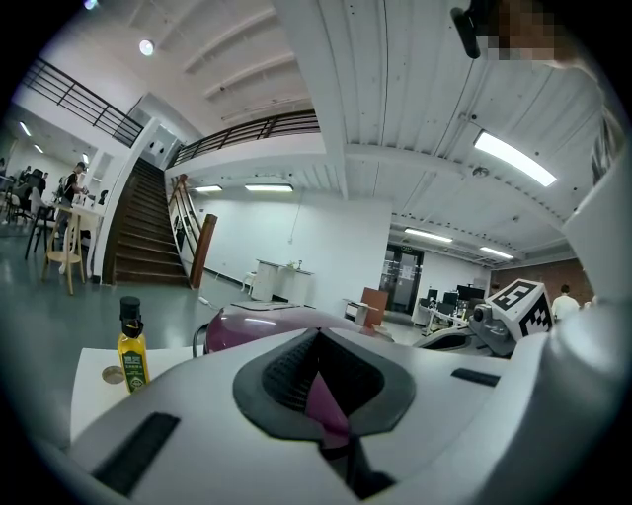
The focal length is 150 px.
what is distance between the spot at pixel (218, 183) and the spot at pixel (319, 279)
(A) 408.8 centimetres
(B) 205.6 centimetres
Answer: A
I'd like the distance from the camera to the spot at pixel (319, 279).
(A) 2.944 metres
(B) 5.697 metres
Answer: A
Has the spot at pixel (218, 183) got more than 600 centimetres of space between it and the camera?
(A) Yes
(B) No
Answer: B
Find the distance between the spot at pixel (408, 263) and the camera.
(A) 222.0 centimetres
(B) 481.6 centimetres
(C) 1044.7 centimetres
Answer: B
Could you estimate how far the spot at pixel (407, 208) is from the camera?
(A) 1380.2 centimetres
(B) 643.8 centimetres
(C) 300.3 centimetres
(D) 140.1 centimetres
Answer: C
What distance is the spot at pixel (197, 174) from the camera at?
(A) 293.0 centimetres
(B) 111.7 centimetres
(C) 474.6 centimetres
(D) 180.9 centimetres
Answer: A
